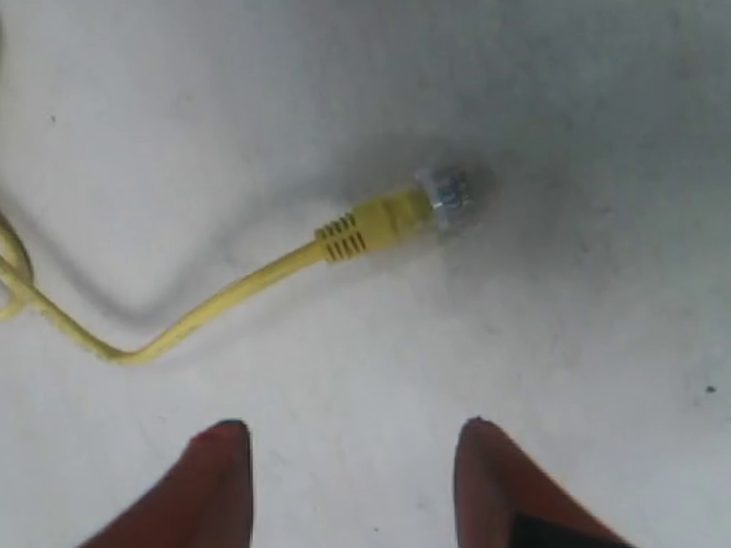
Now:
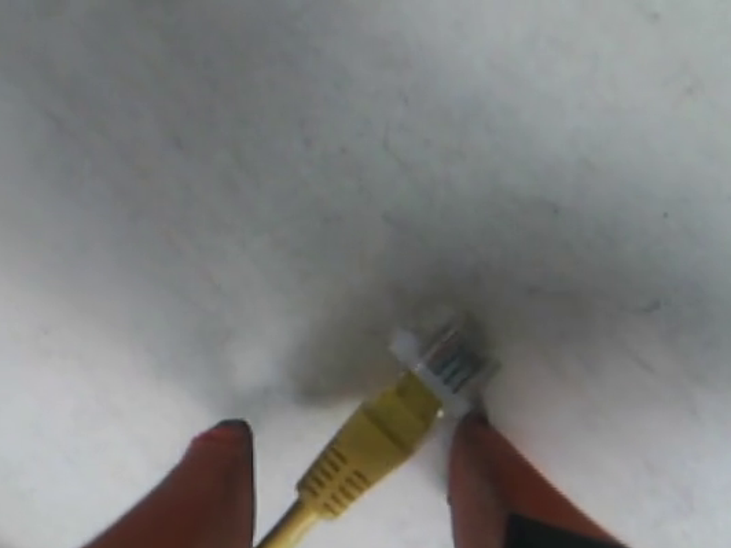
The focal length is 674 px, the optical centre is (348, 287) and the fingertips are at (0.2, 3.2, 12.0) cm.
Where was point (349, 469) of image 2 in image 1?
[354, 229]
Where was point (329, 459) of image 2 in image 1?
[344, 219]
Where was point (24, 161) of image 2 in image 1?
out of view
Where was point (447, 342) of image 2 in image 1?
[451, 178]
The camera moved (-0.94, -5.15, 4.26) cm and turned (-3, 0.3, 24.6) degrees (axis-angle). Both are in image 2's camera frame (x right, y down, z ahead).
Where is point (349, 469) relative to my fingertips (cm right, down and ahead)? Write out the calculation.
In image 1: (354, 229)
Lens distortion: small
Corrected for the turn = (354, 229) rotated by (3, -0.3, -24.6) degrees = (318, 198)
Parallax in y = 198 - 469 = -271 px
Pixels from centre = 198 - 287 = -89 px
Depth = (focal length × move down - pixels from centre × move ahead) / parallax = (674 × (-5.15) - (-89) × 4.26) / (-271) = (-3471.1 - (-379.14)) / (-271) = -3091.96 / (-271) = 11.4 cm
Right of the camera = (x - centre x) × depth / focal length = (349 - 348) × 11.4 / 674 = 0.0 cm
Down from the camera = (y - centre y) × depth / focal length = (469 - 287) × 11.4 / 674 = 3.1 cm
From the fingertips = (right, down, depth) - fingertips = (0.0, 3.1, 11.4) - (0.2, 3.2, 12.0) = (-0.2, -0.1, -0.6) cm
Between the fingers? yes
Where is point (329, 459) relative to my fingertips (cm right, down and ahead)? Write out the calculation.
In image 1: (344, 219)
Lens distortion: small
Corrected for the turn = (344, 219) rotated by (3, -0.3, -24.6) degrees = (305, 193)
Parallax in y = 193 - 459 = -266 px
Pixels from centre = 193 - 287 = -94 px
Depth = (focal length × move down - pixels from centre × move ahead) / parallax = (674 × (-5.15) - (-94) × 4.26) / (-266) = (-3471.1 - (-400.44)) / (-266) = -3070.66 / (-266) = 11.5 cm
Right of the camera = (x - centre x) × depth / focal length = (329 - 348) × 11.5 / 674 = -0.3 cm
Down from the camera = (y - centre y) × depth / focal length = (459 - 287) × 11.5 / 674 = 2.9 cm
From the fingertips = (right, down, depth) - fingertips = (-0.3, 2.9, 11.5) - (0.2, 3.2, 12.0) = (-0.5, -0.3, -0.5) cm
Between the fingers? yes
